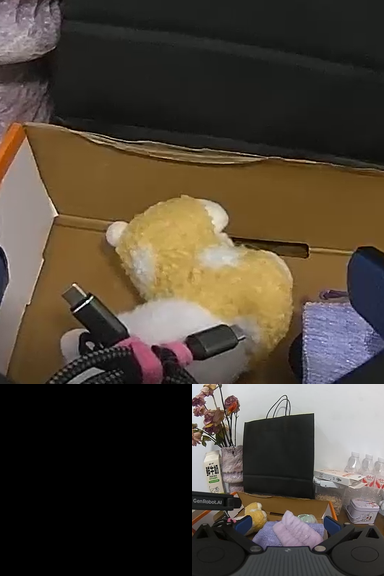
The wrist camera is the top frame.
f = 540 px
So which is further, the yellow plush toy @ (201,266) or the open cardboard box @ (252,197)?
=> The open cardboard box
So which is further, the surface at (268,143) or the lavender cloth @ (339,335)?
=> The surface at (268,143)
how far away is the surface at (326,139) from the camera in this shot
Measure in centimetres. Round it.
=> 34 cm
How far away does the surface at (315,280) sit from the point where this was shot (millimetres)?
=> 336 mm
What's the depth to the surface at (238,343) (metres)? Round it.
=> 0.23 m
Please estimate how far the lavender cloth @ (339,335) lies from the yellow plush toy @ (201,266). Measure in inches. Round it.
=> 3 in
